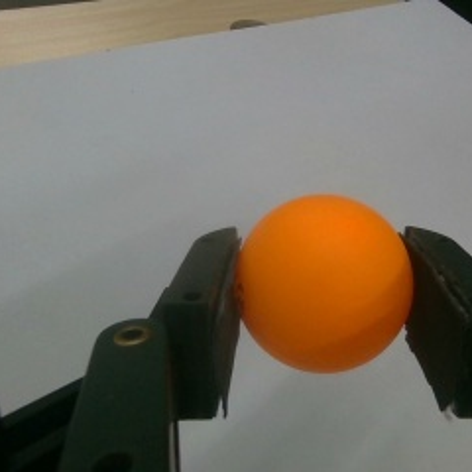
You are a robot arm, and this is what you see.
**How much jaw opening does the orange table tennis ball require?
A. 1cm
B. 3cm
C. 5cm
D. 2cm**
B

